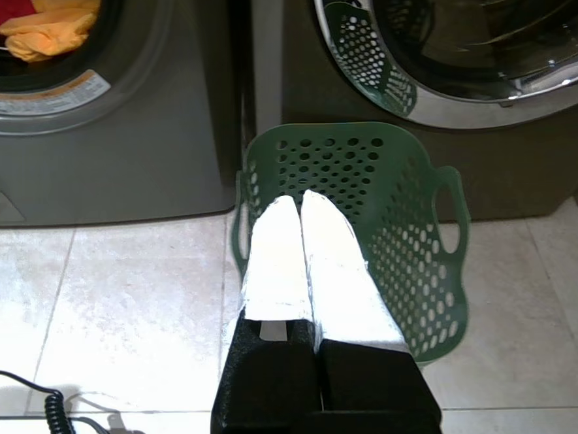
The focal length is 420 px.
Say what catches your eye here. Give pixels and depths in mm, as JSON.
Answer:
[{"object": "green perforated plastic laundry basket", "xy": [406, 249], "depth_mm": 710}]

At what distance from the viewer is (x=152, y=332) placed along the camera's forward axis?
0.790 metres

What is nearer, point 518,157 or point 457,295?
point 457,295

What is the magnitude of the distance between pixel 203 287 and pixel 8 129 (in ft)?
1.458

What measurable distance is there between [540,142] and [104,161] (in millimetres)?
771

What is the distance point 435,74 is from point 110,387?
741mm

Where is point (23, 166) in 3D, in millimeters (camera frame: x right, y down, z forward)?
(-483, -91, 739)

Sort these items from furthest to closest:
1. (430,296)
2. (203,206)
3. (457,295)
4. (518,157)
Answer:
1. (203,206)
2. (518,157)
3. (430,296)
4. (457,295)

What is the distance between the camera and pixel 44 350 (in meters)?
0.759

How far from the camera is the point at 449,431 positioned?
720mm

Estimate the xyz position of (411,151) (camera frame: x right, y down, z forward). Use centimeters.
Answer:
(19.1, -10.3, 67.4)

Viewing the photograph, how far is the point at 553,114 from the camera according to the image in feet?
2.291

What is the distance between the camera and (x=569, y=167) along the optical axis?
82.0 centimetres

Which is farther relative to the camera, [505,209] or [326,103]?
[505,209]

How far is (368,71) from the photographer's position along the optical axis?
0.602m

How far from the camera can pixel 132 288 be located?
2.754 feet

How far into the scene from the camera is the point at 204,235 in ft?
3.009

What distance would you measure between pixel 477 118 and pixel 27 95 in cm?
71.5
